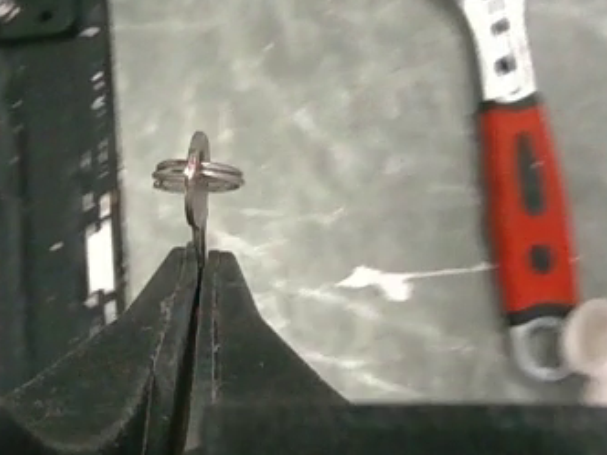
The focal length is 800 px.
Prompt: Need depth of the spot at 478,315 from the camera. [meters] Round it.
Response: ~0.39 m

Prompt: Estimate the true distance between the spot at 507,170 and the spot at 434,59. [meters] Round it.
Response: ~0.07 m

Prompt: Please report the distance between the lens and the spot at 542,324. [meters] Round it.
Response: ~0.38 m

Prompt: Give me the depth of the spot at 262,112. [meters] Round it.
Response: ~0.40 m

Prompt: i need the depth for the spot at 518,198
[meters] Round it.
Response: ~0.38 m

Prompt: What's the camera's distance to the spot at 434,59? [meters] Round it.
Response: ~0.41 m

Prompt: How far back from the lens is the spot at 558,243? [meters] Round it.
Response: ~0.38 m

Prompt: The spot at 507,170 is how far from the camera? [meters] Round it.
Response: ~0.38 m

